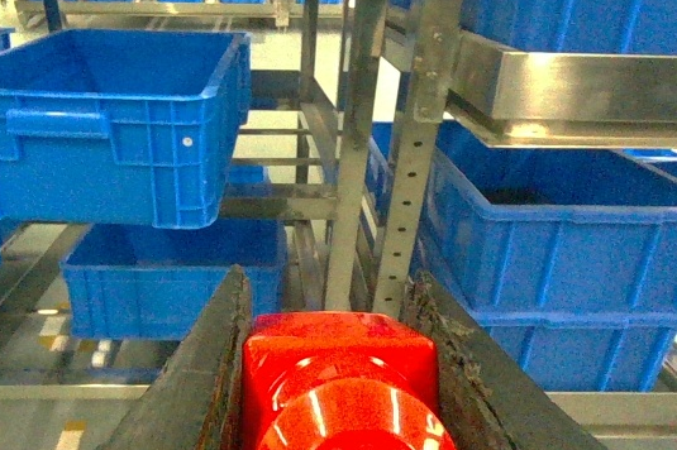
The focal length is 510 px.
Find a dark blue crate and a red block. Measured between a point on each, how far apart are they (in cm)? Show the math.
Dark blue crate: pixel (141, 282), depth ≈ 96.4 cm
Red block: pixel (341, 386), depth ≈ 6.9 cm
Offset across the image ≈ 32.2 cm
Depth offset = 96.4 - 6.9 = 89.5 cm
Distance = √(offset across the image² + depth offset²) = √(32.2² + 89.5²) = 95.1 cm
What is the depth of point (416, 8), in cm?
63.5
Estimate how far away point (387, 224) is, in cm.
77.8
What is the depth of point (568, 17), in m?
0.501
